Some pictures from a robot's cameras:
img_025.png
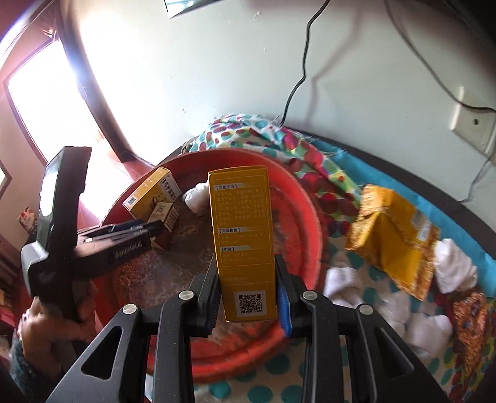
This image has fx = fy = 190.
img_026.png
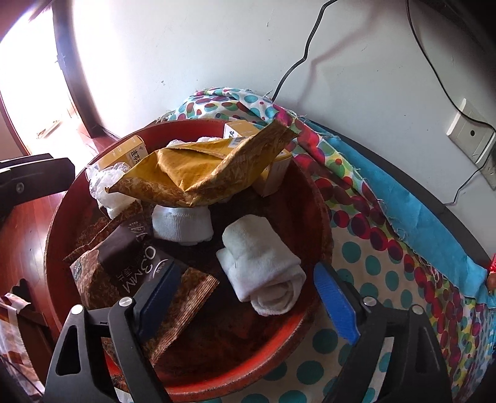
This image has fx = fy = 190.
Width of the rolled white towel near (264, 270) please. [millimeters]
49
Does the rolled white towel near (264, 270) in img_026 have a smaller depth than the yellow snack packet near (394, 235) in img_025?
Yes
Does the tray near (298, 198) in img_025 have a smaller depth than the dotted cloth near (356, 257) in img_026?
No
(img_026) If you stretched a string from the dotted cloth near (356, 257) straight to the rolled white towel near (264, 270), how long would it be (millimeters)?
126
